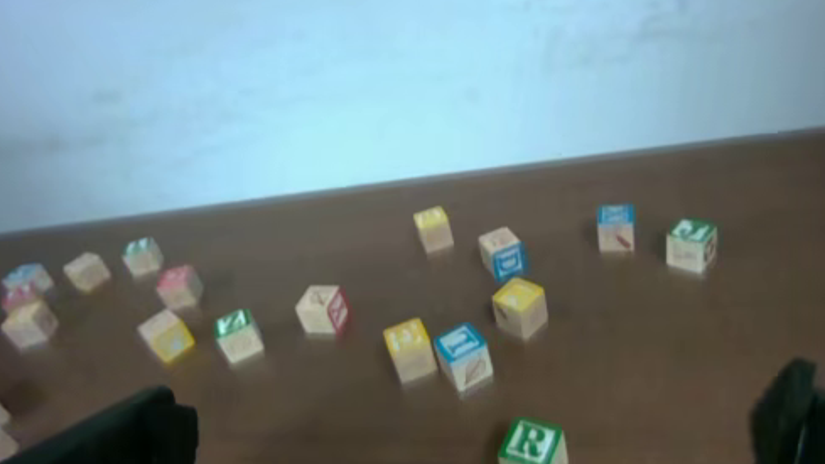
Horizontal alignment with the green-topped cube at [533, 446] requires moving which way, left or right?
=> right
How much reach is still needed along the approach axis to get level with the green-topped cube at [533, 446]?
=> 158 millimeters
